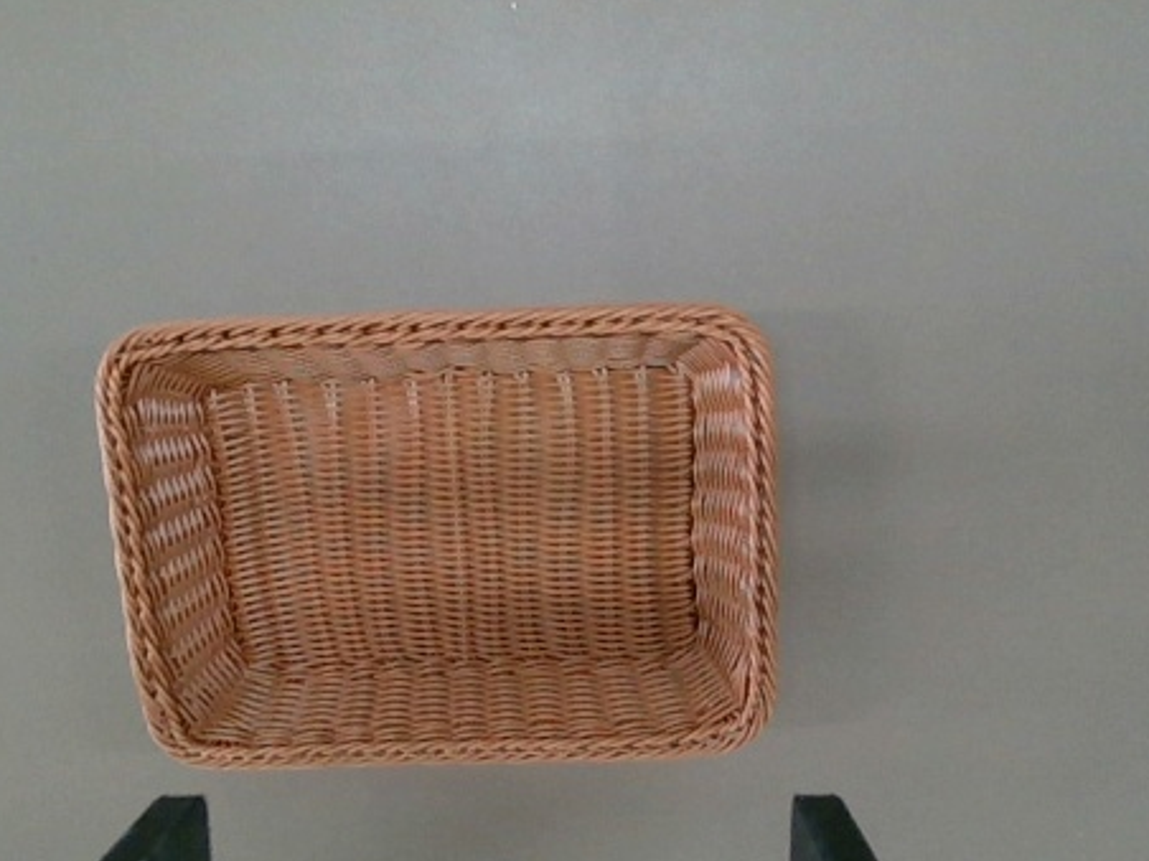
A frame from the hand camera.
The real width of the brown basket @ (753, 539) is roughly twenty-three centimetres.
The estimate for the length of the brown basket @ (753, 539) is thirty-four centimetres.
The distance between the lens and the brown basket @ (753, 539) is fifty centimetres.
